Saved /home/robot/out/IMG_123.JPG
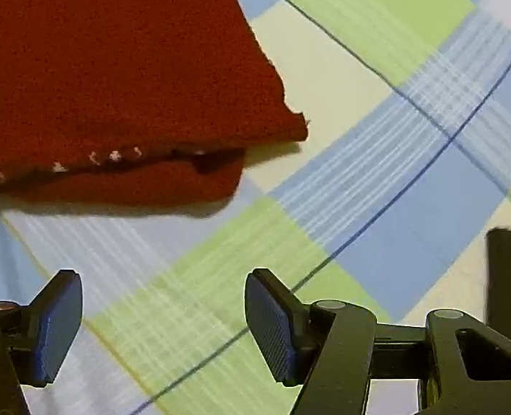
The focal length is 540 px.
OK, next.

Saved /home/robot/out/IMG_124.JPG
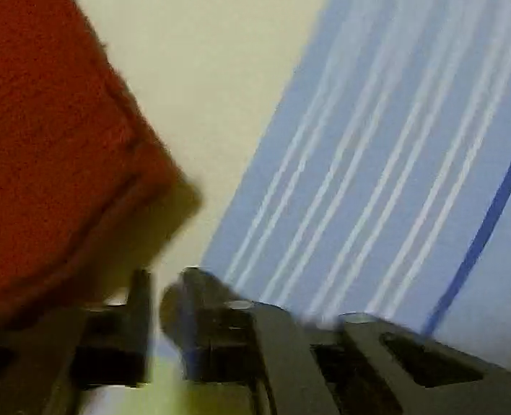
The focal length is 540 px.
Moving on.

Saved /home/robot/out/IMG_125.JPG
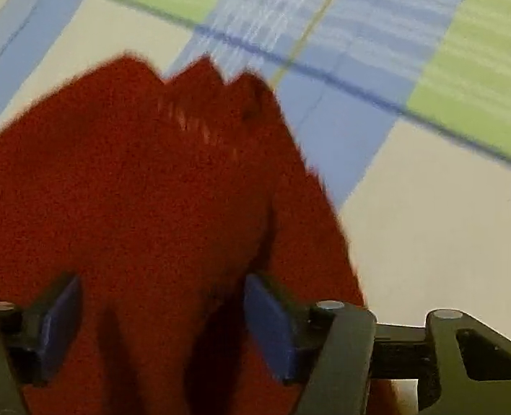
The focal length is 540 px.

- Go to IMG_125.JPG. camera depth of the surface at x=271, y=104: 252 millimeters
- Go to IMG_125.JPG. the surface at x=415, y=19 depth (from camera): 231 millimeters
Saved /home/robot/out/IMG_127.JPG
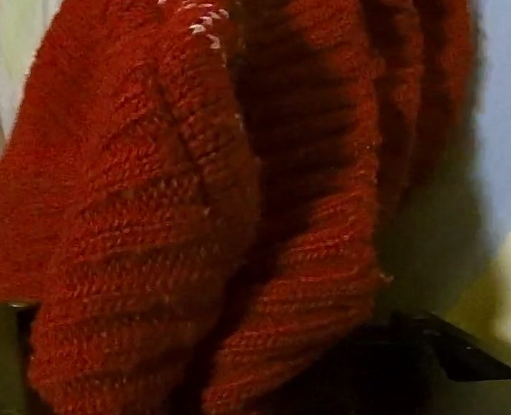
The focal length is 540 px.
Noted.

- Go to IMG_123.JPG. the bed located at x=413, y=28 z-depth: 531 millimeters
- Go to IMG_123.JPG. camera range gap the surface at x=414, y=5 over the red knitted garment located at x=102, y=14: 89 millimeters
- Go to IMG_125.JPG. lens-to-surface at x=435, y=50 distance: 222 millimeters
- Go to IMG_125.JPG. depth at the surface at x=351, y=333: 91 millimeters
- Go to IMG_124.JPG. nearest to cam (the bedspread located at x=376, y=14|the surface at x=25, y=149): the bedspread located at x=376, y=14
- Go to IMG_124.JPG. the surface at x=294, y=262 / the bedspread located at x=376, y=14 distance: 85 millimeters
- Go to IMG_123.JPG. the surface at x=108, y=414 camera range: 373 millimeters
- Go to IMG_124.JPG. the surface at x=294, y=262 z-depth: 177 millimeters
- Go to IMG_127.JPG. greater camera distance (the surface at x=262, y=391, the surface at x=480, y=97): the surface at x=480, y=97
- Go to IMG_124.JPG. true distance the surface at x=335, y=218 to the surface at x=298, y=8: 72 millimeters
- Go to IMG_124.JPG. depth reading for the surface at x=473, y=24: 148 millimeters
